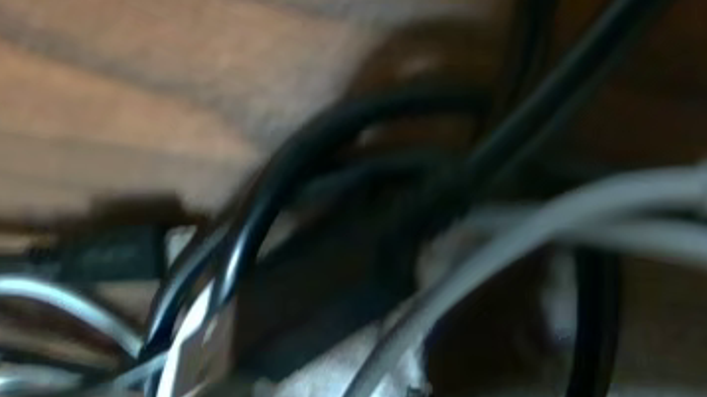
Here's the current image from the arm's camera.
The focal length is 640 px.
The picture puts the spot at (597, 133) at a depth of 7.8 cm.
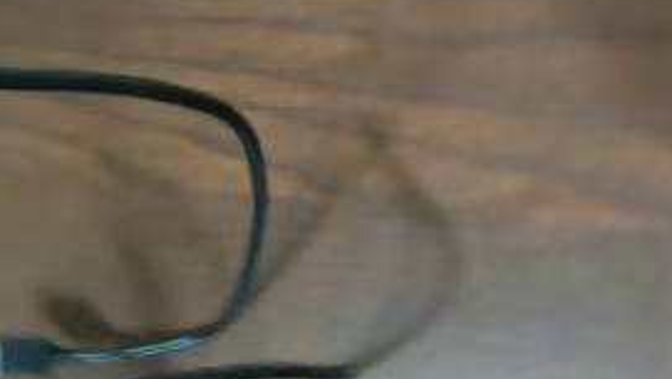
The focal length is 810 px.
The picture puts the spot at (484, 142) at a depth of 24.5 cm.
